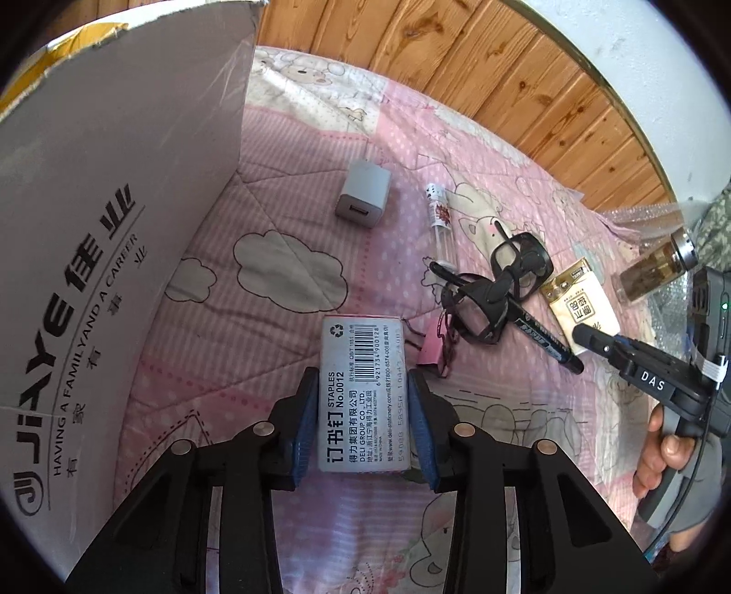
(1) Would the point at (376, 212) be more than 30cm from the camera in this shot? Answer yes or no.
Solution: no
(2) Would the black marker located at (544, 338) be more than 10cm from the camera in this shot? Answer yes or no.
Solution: yes
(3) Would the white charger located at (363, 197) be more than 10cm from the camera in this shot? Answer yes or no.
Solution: yes
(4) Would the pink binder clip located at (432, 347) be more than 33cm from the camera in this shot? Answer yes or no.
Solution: no
